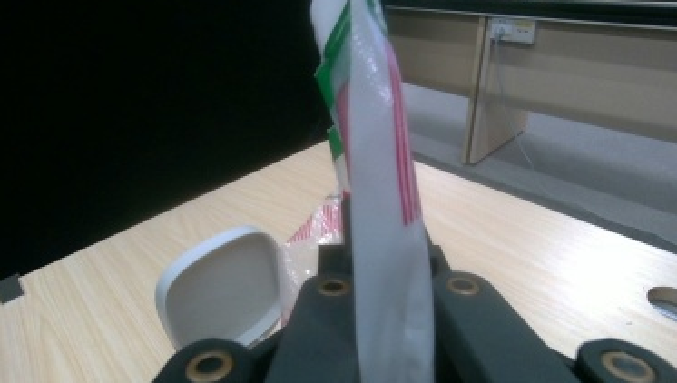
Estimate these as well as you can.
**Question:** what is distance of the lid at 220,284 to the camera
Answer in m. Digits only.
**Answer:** 0.213

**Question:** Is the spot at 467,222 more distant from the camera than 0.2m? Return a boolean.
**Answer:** true

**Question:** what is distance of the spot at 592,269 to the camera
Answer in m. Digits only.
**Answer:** 0.428

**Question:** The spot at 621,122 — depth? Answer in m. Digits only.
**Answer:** 1.464

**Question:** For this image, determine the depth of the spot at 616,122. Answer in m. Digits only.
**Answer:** 1.479

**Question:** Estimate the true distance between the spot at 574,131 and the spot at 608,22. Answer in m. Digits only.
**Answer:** 1.237

